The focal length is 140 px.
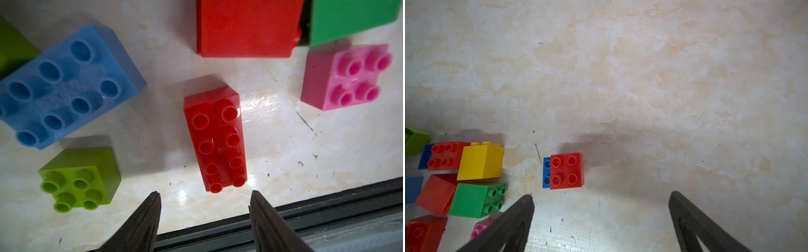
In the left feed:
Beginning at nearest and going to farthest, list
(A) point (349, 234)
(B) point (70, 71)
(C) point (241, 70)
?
(B) point (70, 71), (C) point (241, 70), (A) point (349, 234)

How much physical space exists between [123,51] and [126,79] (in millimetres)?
20

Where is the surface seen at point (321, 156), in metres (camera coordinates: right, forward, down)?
(0.109, 0.130, 0.031)

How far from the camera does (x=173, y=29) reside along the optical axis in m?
0.08

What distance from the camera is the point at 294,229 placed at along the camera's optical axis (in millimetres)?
170

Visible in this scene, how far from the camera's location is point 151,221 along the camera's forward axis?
0.259ft

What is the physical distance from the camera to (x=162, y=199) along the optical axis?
127mm

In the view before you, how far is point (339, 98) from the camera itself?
0.08m

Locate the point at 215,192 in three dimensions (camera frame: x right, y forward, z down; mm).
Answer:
(9, 96, 45)

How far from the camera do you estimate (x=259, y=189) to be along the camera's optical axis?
0.451ft

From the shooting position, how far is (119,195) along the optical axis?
4.70 inches

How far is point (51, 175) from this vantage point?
3.19 inches

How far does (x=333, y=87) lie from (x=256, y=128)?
51 millimetres

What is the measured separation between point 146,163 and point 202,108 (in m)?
0.07

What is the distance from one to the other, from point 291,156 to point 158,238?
15.4cm

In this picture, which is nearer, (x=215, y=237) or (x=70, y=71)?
(x=70, y=71)

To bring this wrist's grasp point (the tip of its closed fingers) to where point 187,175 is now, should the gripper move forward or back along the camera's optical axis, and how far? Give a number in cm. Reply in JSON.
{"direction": "forward", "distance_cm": 2.5}

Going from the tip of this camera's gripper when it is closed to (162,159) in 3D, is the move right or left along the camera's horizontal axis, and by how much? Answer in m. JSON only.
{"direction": "left", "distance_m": 0.032}

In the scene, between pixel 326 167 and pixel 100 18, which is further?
pixel 326 167

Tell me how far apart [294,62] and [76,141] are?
155 millimetres

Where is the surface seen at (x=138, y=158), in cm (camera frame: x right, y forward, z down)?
(-4.9, 10.7, 2.7)

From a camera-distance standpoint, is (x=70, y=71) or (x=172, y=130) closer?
(x=70, y=71)

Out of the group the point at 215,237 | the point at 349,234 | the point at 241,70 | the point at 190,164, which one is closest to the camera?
the point at 241,70

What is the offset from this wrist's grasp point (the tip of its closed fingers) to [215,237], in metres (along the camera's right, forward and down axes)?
(0.014, 0.062, 0.071)

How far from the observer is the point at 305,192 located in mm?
148

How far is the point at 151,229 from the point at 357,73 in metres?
0.14

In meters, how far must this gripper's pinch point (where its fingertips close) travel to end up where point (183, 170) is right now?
0.03
